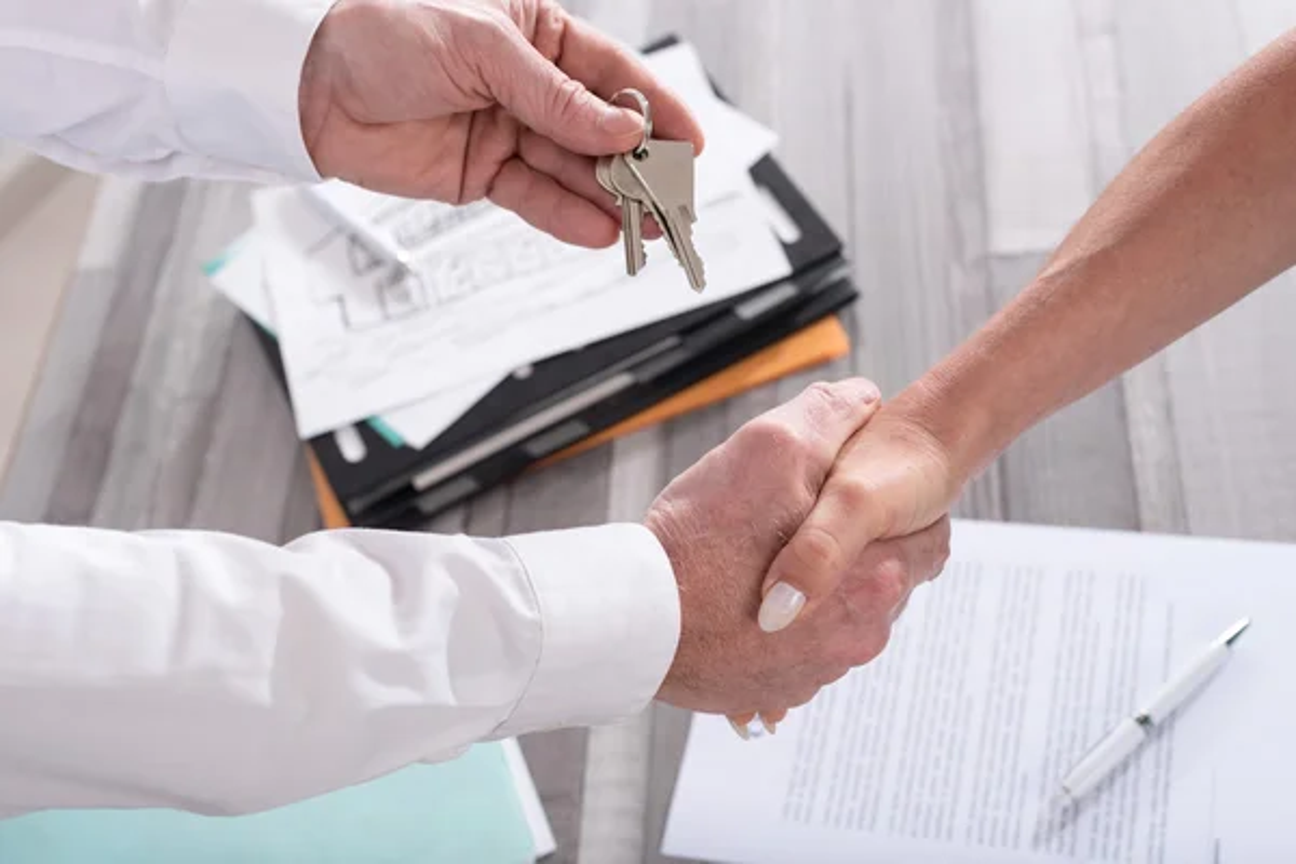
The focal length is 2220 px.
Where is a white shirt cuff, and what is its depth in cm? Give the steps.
Location: (597, 625)
Edge pixels: (575, 724), (618, 525)
Size in pixels = √((618 − 575)² + (724 − 525)²) = 204 px
Physical size ≈ 9.3 cm
Depth = focal length × physical size / size in pixels = 2220 × 9.3 / 204 = 101.2 cm
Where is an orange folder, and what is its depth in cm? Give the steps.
Location: (679, 405)
Edge pixels: (320, 513), (847, 340)
Size in pixels = √((847 − 320)² + (513 − 340)²) = 555 px
Physical size ≈ 31.3 cm
Depth = focal length × physical size / size in pixels = 2220 × 31.3 / 555 = 125.2 cm
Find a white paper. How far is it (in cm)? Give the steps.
Location: (471, 301)
Edge pixels: (277, 327), (783, 258)
Size in pixels = √((783 − 277)² + (327 − 258)²) = 511 px
Physical size ≈ 29.4 cm
Depth = focal length × physical size / size in pixels = 2220 × 29.4 / 511 = 127.7 cm
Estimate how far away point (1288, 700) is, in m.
1.070
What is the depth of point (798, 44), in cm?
138.1
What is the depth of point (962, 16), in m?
1.364
